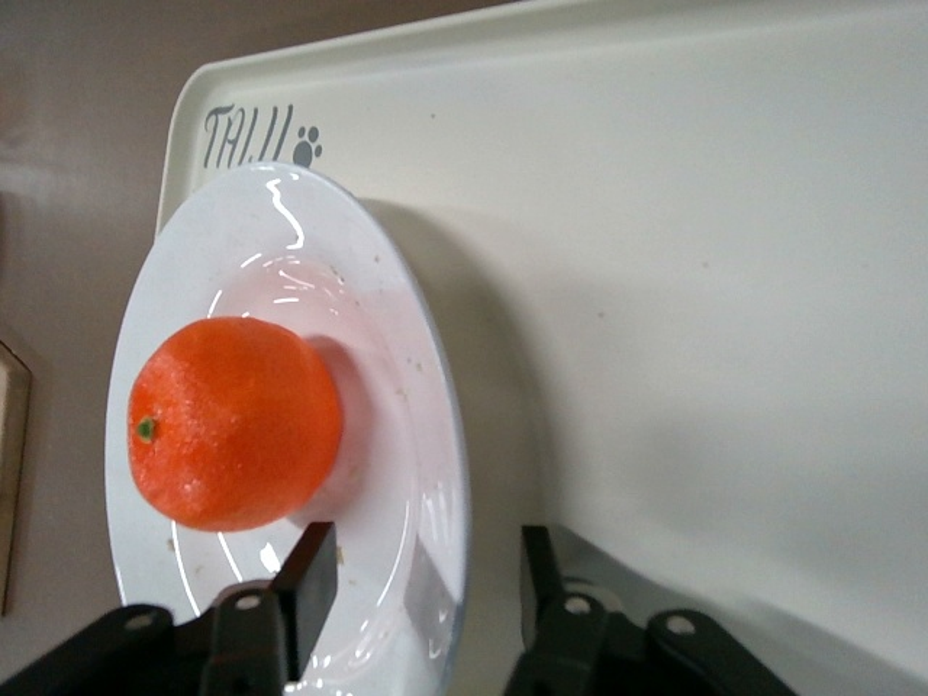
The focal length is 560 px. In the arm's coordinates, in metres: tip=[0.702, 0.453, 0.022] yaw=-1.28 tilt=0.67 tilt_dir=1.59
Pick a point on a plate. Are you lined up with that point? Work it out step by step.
Plate: pixel (271, 242)
Spot straight below the gripper: (430, 554)
Gap right in the image ~ -0.068 m
Gap up in the image ~ 0.102 m
Image right, in the arm's axes = (cos(yaw), sin(yaw)) = (cos(-1.28), sin(-1.28)) = (0.287, -0.958)
Image up, in the arm's axes = (-sin(yaw), cos(yaw)) = (0.958, 0.287)
Move = gap right * image right + gap up * image up = -0.068 * (0.287, -0.958) + 0.102 * (0.958, 0.287) = (0.078, 0.094) m
Goal = tip + move = (0.702, 0.453) + (0.078, 0.094) = (0.780, 0.547) m
Distance to move = sqrt(0.078**2 + 0.094**2) = 0.122 m
Lined up (within 0.02 m)? 0.122 >= 0.02, so no
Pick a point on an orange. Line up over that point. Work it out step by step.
Orange: pixel (234, 405)
Spot straight below the gripper: (430, 554)
Gap right in the image ~ -0.049 m
Gap up in the image ~ 0.044 m
Image right, in the arm's axes = (cos(yaw), sin(yaw)) = (cos(-1.28), sin(-1.28)) = (0.287, -0.958)
Image up, in the arm's axes = (-sin(yaw), cos(yaw)) = (0.958, 0.287)
Move = gap right * image right + gap up * image up = -0.049 * (0.287, -0.958) + 0.044 * (0.958, 0.287) = (0.028, 0.060) m
Goal = tip + move = (0.702, 0.453) + (0.028, 0.060) = (0.730, 0.513) m
Distance to move = sqrt(0.028**2 + 0.060**2) = 0.066 m
Already lined up (within 0.02 m)? 0.066 >= 0.02, so no
